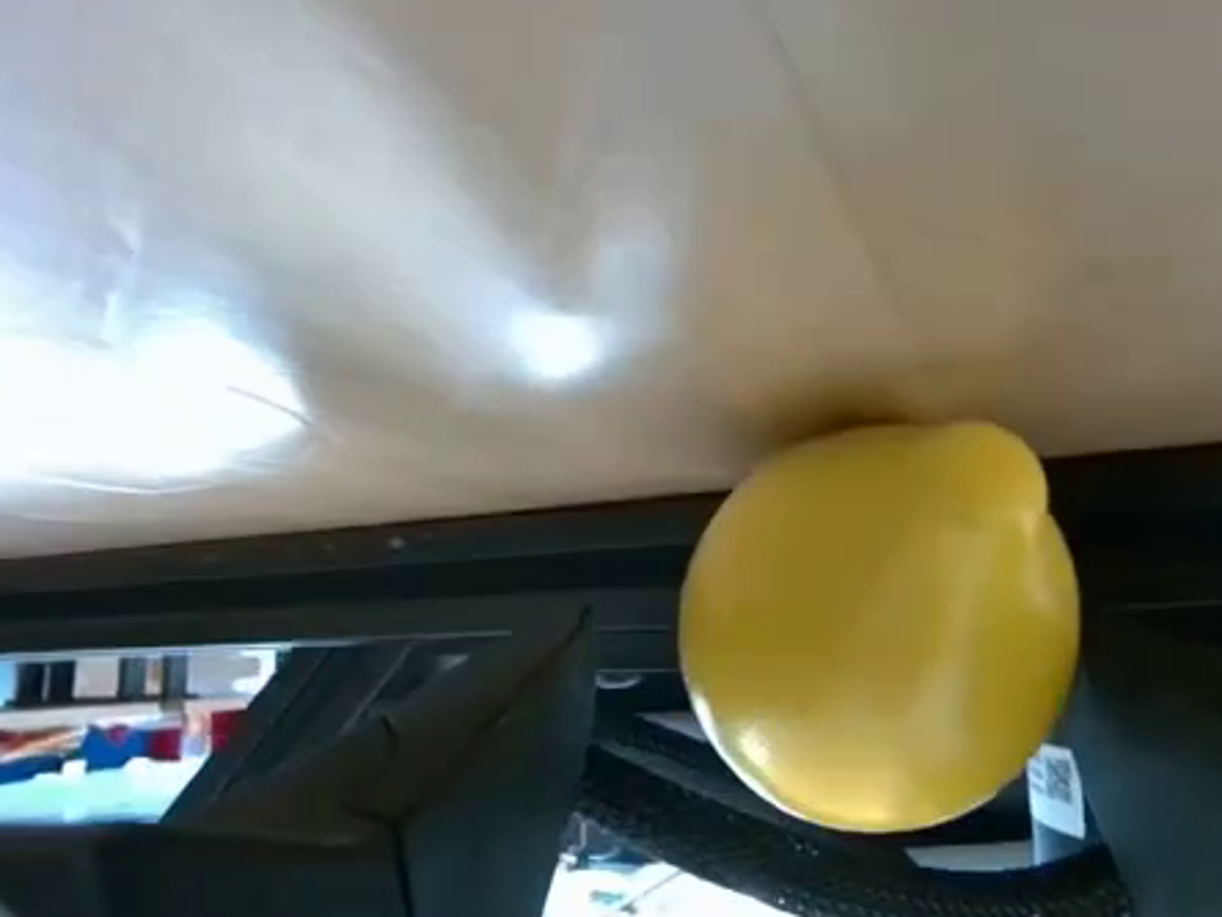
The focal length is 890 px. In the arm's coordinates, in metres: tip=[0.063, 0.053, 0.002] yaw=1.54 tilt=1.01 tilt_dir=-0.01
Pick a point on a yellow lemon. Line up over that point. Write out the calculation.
Yellow lemon: pixel (884, 656)
Going straight down, the gripper lands at: (813, 428)
Gap right in the image ≈ 0.005 m
Gap up in the image ≈ 0.015 m (as if seen from straight overhead; perspective puts the point's pixel below the landing spot)
Image right, in the arm's axes = (cos(yaw), sin(yaw)) = (cos(1.54), sin(1.54)) = (0.031, 1.000)
Image up, in the arm's axes = (-sin(yaw), cos(yaw)) = (-1.000, 0.031)
Move = gap right × image right + gap up × image up = 0.005 × (0.031, 1.000) + 0.015 × (-1.000, 0.031) = (-0.015, 0.005) m
Goal = tip + move = (0.063, 0.053) + (-0.015, 0.005) = (0.048, 0.058) m
Distance to move = √((-0.015)² + 0.005²) = 0.016 m
Lined up before moving (within 0.02 m)? 0.016 < 0.02, so yes
